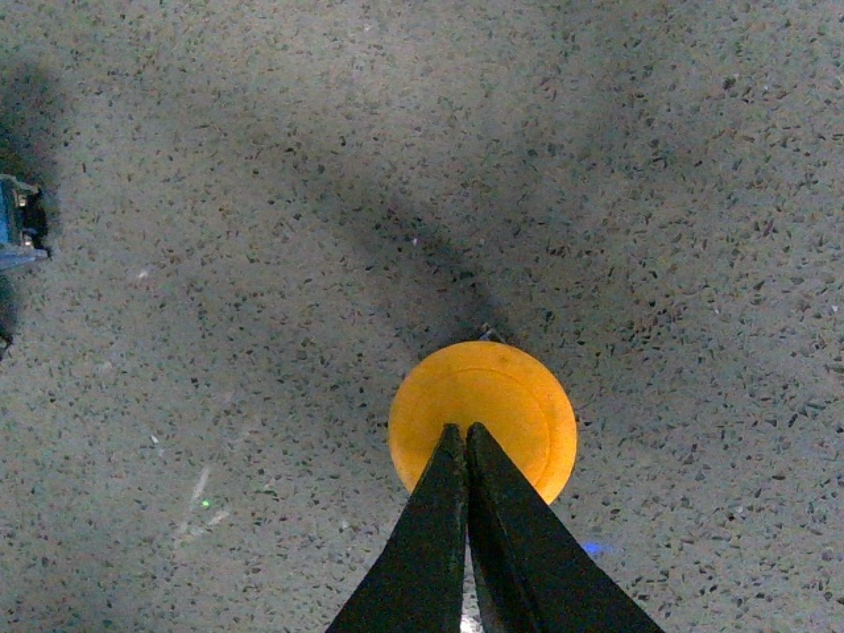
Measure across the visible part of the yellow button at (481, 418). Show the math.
Real size ≈ 3.8 cm
Opposite edges: (390, 410), (577, 427)
Apparent size = √((577 − 390)² + (427 − 410)²) = 188 px
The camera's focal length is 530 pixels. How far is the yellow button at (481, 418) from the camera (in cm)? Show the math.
Depth = focal length × real size / apparent size = 530 × 3.8 / 188 = 10.7 cm
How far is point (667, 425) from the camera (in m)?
0.150
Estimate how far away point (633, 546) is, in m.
0.150
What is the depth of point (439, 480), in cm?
8.1
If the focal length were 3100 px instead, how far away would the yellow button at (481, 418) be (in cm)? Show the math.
Depth = focal length × real size / apparent size = 3100 × 3.8 / 188 = 62.7 cm
